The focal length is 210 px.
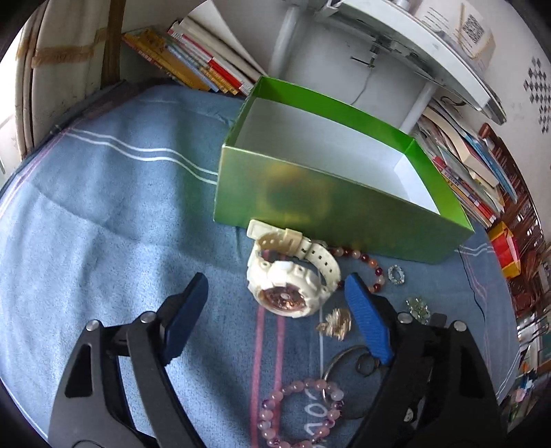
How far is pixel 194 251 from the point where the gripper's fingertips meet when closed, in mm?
60

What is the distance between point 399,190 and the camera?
293mm

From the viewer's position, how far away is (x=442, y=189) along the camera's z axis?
223 mm

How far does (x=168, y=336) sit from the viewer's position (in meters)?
0.062

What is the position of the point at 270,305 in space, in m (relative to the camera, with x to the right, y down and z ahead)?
(-0.003, 0.054, 0.125)

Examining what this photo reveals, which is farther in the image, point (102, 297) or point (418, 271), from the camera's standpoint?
point (418, 271)

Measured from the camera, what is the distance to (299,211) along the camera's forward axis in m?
0.150

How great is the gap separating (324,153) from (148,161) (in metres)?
0.225

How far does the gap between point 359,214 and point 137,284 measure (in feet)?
0.539

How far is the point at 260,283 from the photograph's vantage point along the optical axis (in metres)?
0.117

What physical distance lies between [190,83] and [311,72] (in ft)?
0.903

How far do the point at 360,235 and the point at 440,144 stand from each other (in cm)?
33.1

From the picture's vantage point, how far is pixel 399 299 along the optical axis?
16.9 centimetres

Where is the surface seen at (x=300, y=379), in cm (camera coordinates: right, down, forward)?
(1.6, 10.5, 10.9)

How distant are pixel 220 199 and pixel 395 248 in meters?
0.167

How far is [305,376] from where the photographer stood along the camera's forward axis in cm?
11.1

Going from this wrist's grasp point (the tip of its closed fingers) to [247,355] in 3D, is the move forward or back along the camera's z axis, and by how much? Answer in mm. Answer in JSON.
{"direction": "back", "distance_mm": 19}

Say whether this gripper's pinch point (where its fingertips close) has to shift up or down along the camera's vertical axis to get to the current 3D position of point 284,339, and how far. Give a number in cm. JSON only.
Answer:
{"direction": "down", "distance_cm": 4.5}

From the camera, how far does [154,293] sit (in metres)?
0.113

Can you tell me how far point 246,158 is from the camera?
4.61 inches

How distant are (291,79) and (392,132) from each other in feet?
0.919

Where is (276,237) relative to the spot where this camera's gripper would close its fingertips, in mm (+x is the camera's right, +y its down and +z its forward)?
(1, -23, 9)

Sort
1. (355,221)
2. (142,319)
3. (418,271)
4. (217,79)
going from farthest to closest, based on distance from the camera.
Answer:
(217,79) > (418,271) > (355,221) > (142,319)

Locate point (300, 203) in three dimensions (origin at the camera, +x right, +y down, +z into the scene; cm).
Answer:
(1.7, -1.0, 14.4)

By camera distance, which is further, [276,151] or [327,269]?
[276,151]

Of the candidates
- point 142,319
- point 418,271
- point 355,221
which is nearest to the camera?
point 142,319

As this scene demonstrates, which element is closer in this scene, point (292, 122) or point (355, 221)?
point (355, 221)
